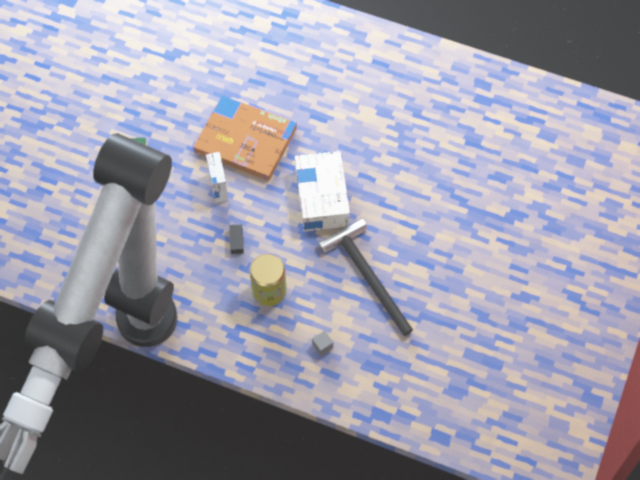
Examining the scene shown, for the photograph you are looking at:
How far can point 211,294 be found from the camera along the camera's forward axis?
2.762 metres

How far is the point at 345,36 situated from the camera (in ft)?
10.033

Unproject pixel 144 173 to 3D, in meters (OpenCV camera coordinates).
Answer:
(-0.306, -0.116, 2.250)

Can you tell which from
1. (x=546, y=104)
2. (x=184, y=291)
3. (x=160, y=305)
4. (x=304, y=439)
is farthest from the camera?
(x=304, y=439)

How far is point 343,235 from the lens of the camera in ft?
9.166

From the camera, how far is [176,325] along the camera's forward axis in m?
2.726

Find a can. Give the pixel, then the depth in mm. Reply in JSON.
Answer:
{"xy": [268, 279], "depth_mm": 2655}

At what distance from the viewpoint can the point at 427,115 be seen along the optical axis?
295.8cm

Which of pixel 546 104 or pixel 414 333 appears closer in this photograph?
pixel 414 333

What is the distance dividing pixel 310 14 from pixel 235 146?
416 millimetres

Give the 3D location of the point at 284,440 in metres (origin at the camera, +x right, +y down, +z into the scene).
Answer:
(-0.090, 0.509, 3.280)

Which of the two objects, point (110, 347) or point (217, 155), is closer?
point (217, 155)

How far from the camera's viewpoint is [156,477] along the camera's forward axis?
3.239 meters

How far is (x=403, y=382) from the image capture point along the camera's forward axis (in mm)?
2670

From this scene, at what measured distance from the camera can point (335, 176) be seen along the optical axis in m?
2.815

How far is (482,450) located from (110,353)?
1.184m

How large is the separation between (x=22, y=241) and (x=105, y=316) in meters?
0.264

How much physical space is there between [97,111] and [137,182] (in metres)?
0.766

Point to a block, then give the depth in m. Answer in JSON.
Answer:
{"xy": [236, 239], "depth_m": 2.794}
